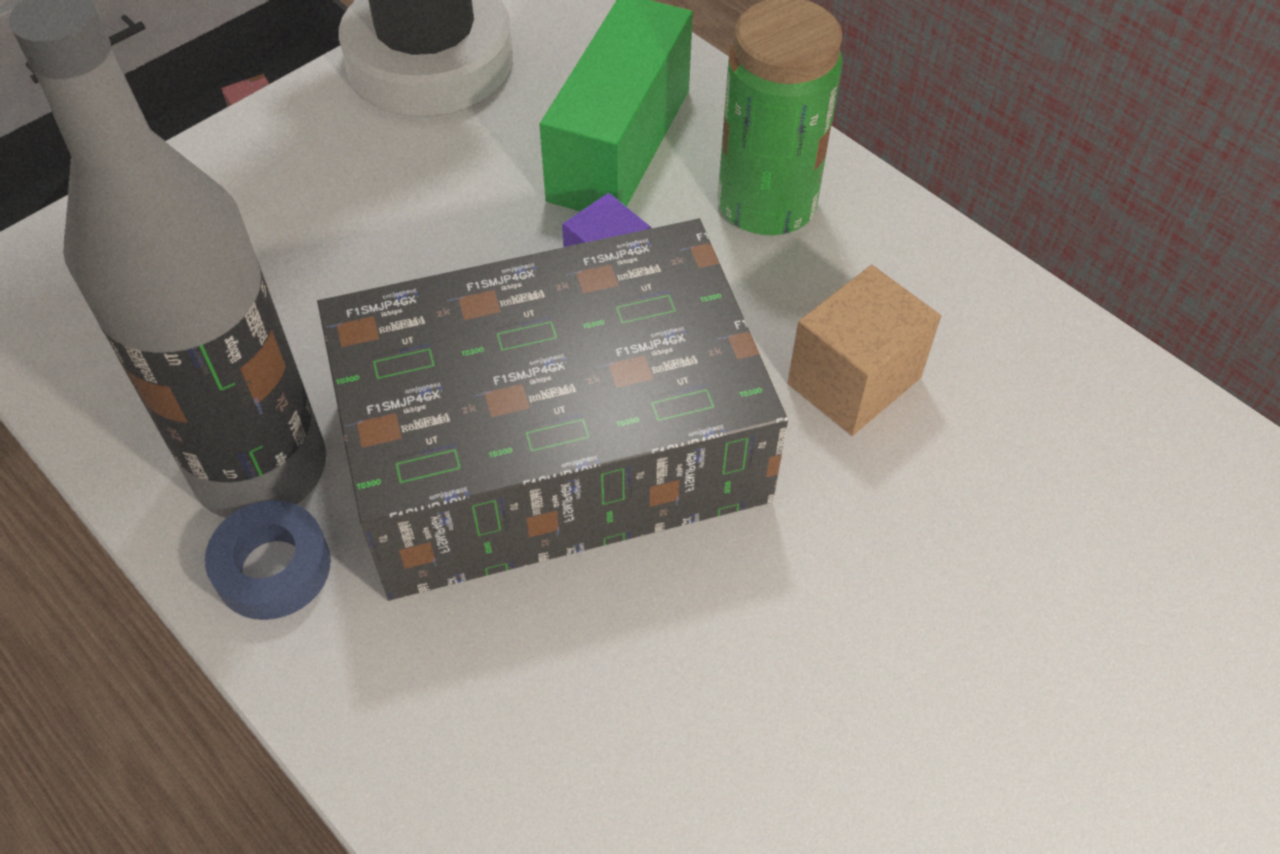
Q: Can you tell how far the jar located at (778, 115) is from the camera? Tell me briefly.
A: I'd say 27.9 inches.
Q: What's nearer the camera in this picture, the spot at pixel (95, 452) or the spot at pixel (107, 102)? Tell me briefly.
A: The closer one is the spot at pixel (107, 102).
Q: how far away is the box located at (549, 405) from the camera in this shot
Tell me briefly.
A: It's 24.6 inches away.
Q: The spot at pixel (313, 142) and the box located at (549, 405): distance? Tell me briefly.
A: My estimate is 13.2 inches.
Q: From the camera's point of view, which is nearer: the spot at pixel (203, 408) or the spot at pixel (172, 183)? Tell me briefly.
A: Pretty sure it's the spot at pixel (172, 183).
